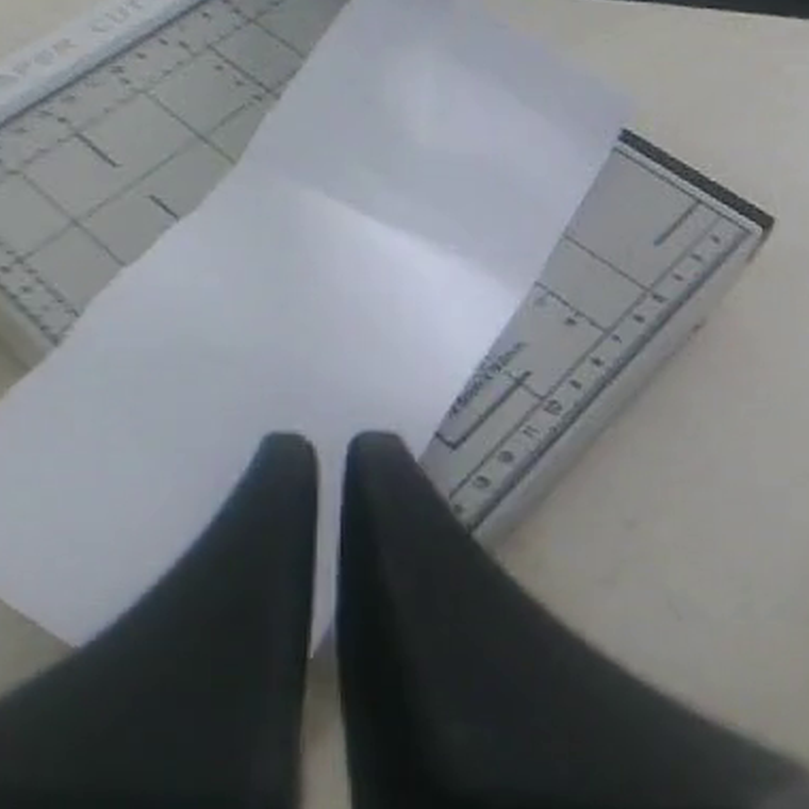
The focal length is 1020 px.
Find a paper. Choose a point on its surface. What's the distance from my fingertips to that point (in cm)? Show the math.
Where the fingertips would meet: pixel (330, 510), depth ~ 12.1 cm
Paper: pixel (331, 296), depth ~ 29.8 cm
Forward = object depth - fingertip depth = 29.8 - 12.1 = 17.7 cm
Right of the fingertips ~ 0.0 cm
Down from the fingertips ~ -2.1 cm
Distance = sqrt(forward**2 + right**2 + down**2) = sqrt(17.7**2 + 0.0**2 + (-2.1)**2) = 17.8 cm
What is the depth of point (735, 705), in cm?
26.9
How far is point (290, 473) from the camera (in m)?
0.104
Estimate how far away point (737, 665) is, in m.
0.275
